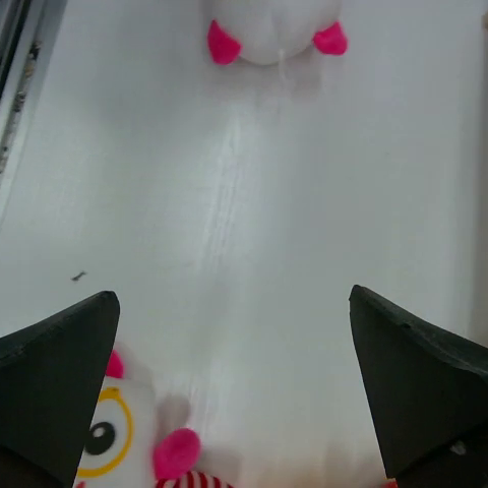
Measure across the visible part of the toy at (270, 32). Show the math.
True span ~ 12.1 cm
Endpoints: (208, 32), (344, 32)
Span in pixels = 344 - 208 = 136 px
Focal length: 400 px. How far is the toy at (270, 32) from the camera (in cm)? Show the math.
Distance = focal length * true span / span in pixels = 400 * 12.1 / 136 = 35.6 cm
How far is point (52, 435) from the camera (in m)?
0.099
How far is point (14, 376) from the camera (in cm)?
8.3
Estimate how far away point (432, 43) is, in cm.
44.6
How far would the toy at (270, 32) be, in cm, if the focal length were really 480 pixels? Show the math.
Distance = focal length * true span / span in pixels = 480 * 12.1 / 136 = 42.7 cm
